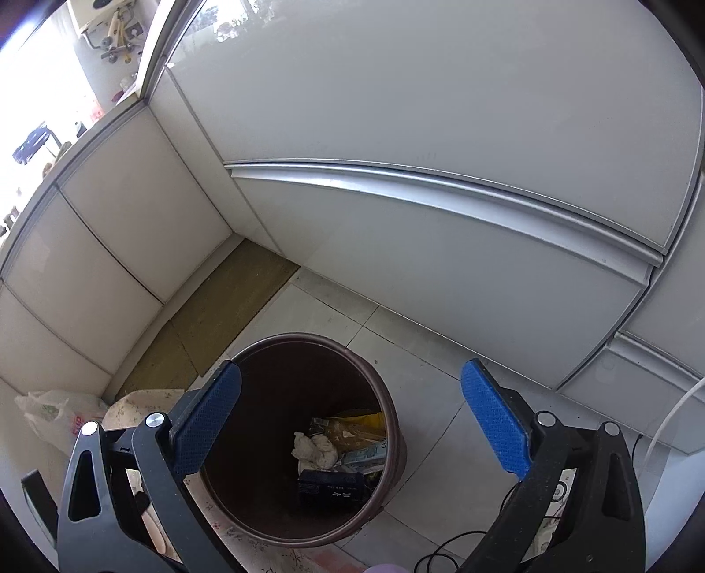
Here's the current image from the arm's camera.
1. In terms of distance to the camera, which is greater: the tiled floor located at (419,362) or the dark box located at (333,488)? Answer in JSON.
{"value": "tiled floor"}
2. In terms of distance to the camera, which is greater: the wadded tissue located at (316,450) or the spot at (575,281)? Answer in JSON.
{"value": "wadded tissue located at (316,450)"}
3. In terms of distance to the camera, which is greater: the spot at (510,352) or the spot at (172,254)? Answer in JSON.
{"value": "spot at (172,254)"}
4. In terms of distance to the camera, which is greater: the spot at (322,273) or the spot at (500,348)? Answer in JSON.
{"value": "spot at (322,273)"}
5. In terms of distance to the camera, which is greater: the spot at (246,450) or the spot at (300,87)? Answer in JSON.
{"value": "spot at (246,450)"}
